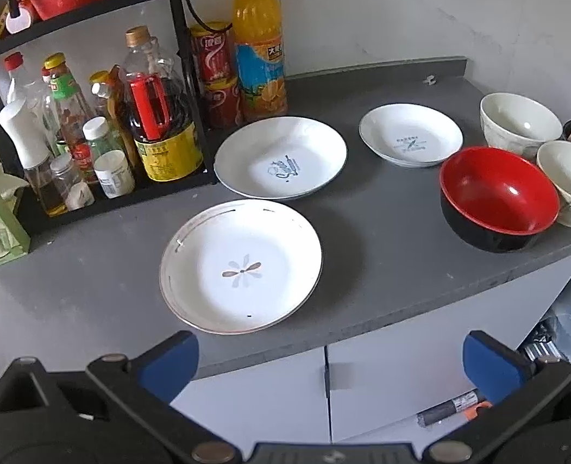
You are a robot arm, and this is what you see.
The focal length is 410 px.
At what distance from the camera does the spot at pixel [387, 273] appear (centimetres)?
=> 49.6 cm from the camera.
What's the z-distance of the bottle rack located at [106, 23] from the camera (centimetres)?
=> Roughly 58.3 cm from the viewpoint.
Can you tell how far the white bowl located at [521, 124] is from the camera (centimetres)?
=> It's 64.2 cm away.
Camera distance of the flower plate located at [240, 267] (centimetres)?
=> Roughly 51.7 cm from the viewpoint.
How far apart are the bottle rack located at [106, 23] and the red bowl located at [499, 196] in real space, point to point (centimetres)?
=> 69.4 cm
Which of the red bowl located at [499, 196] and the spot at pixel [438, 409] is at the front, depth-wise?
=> The red bowl located at [499, 196] is closer to the camera.
